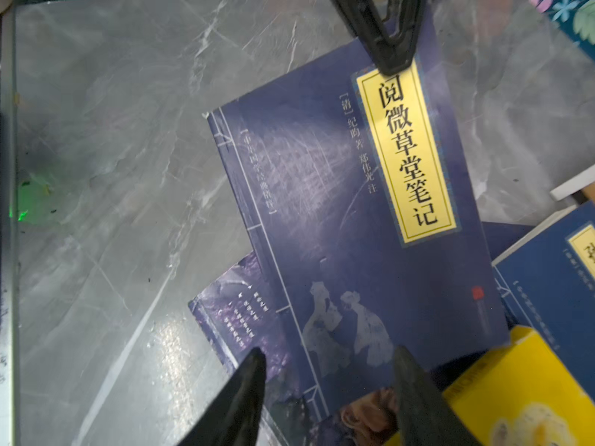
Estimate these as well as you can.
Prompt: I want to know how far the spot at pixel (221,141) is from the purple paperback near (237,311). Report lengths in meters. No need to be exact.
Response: roughly 0.11 m

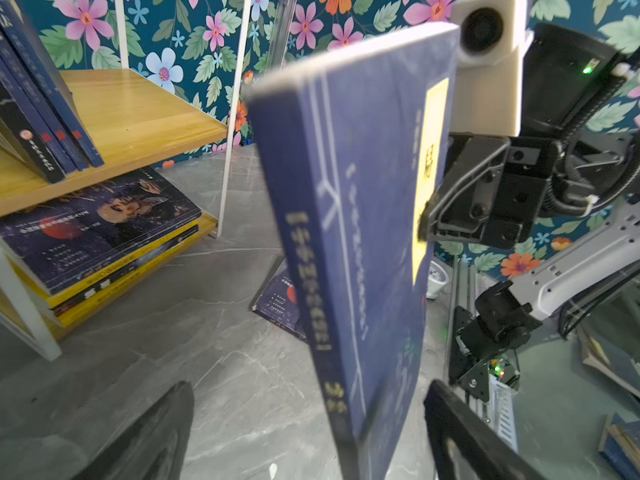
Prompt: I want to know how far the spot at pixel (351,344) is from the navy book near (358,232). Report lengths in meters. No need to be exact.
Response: roughly 0.03 m

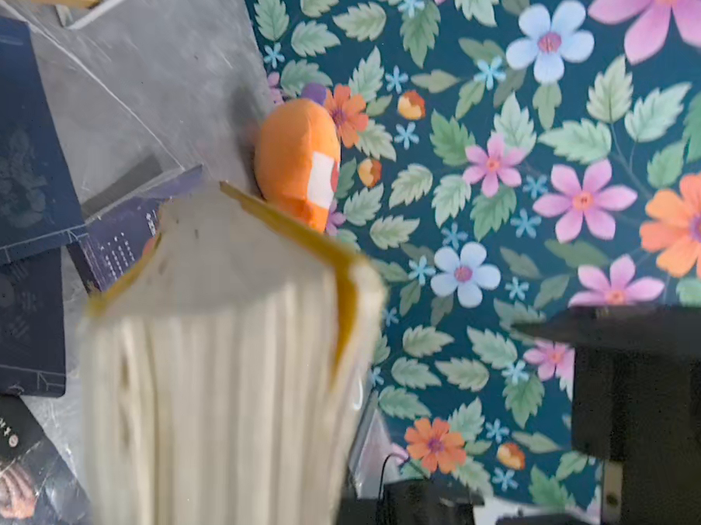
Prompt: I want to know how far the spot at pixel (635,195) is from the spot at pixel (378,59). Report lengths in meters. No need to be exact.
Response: roughly 0.35 m

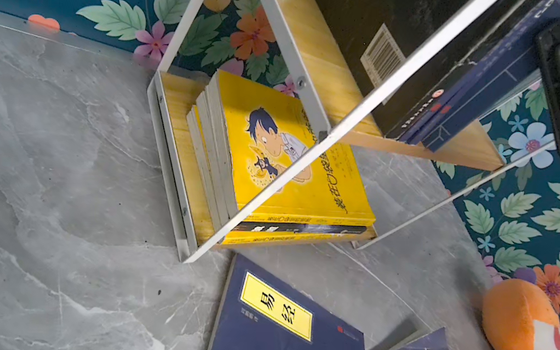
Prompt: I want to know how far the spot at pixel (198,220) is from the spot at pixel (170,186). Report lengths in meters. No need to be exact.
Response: roughly 0.06 m

